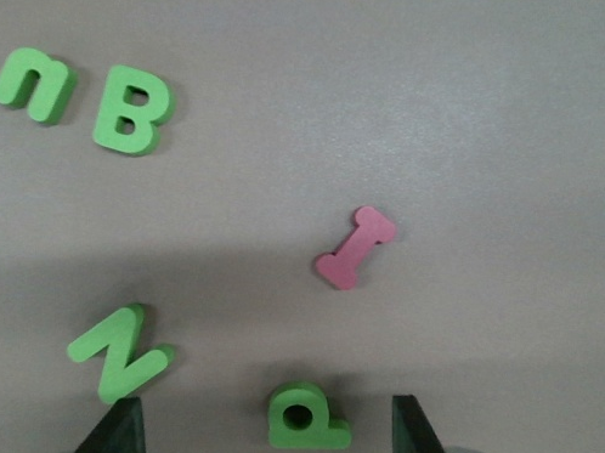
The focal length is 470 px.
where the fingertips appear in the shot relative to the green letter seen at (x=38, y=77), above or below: Below
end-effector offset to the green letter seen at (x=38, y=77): Left by 90 mm, up by 119 mm, forward by 31 mm
